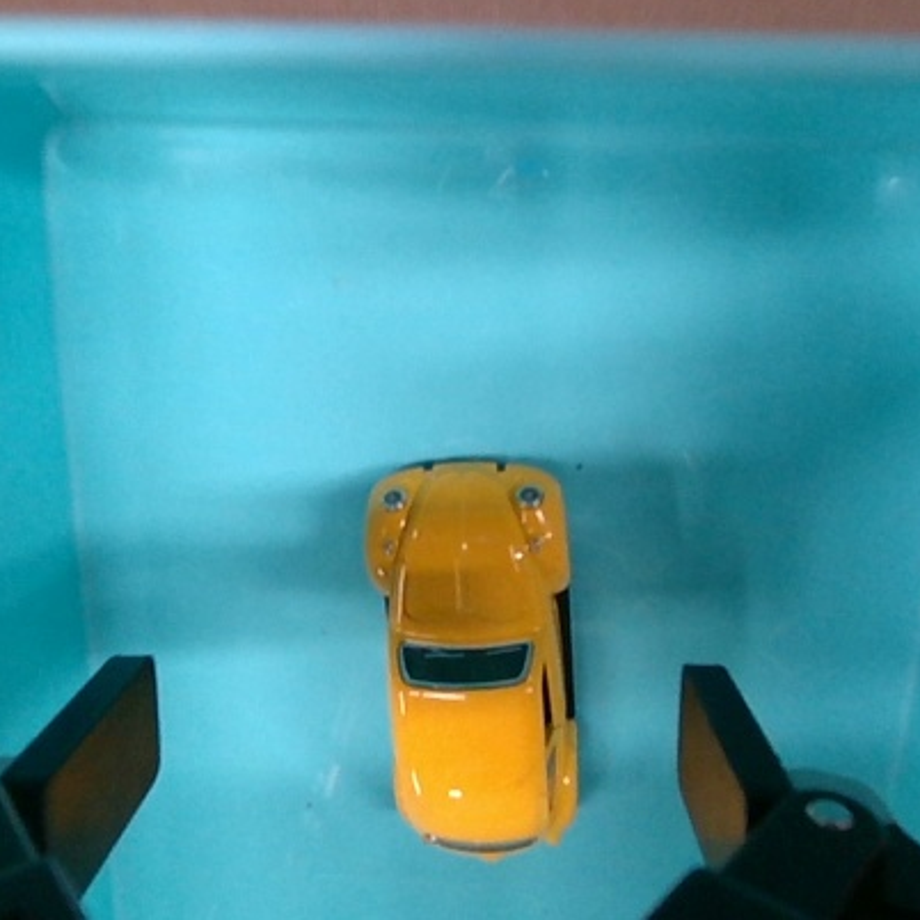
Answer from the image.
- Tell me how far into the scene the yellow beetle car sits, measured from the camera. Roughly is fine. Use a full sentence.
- Along the camera's viewing axis, the yellow beetle car is 20 centimeters out.
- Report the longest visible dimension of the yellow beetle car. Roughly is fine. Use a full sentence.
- Judging from the image, the yellow beetle car is about 9 centimeters long.
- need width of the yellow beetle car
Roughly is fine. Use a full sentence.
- The yellow beetle car is roughly 4 centimeters across.
